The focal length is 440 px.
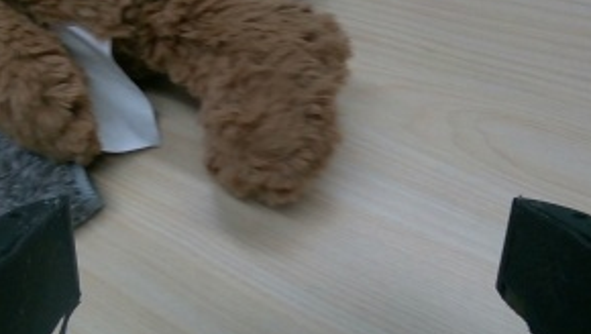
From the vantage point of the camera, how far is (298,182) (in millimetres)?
173

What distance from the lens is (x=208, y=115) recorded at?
6.94 inches

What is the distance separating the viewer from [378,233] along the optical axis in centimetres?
18.9

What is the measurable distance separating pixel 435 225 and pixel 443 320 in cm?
4.0

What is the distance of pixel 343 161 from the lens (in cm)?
21.1

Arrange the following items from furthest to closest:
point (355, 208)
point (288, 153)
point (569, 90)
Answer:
point (569, 90) > point (355, 208) > point (288, 153)

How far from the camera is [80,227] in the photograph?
18.9cm

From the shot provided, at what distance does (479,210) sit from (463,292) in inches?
1.52

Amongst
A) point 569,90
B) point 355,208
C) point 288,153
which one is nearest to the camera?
point 288,153

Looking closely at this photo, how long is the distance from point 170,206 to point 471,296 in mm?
129

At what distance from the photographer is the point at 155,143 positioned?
0.713 ft

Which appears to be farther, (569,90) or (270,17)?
(569,90)

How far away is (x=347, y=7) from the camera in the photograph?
28.1 centimetres

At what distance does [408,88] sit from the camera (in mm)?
239

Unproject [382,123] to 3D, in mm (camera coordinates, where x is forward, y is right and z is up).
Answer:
(225, 42, 21)

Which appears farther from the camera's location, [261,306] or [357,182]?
[357,182]

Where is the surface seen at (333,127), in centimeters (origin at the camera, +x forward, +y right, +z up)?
(17.6, 1.4, 1.5)

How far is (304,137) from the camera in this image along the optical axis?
170 mm

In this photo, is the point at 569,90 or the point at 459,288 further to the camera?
the point at 569,90

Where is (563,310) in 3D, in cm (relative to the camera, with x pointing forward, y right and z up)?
(7.9, 4.5, -2.4)

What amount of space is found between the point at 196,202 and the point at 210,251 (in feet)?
0.085

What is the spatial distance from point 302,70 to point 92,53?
0.318ft
